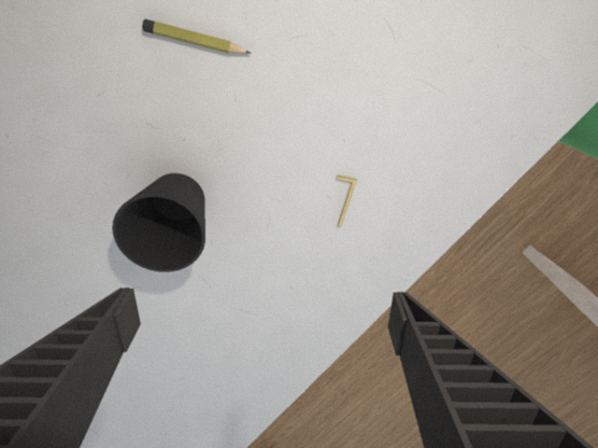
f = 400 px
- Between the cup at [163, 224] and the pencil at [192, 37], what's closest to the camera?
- the pencil
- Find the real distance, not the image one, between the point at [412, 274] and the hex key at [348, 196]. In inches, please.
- about 5.7in
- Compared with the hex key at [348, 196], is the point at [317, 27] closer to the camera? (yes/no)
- yes
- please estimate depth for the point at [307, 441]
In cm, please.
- about 218.2cm
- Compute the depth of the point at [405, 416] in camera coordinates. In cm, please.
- about 212.6cm
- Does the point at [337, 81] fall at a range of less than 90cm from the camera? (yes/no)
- yes
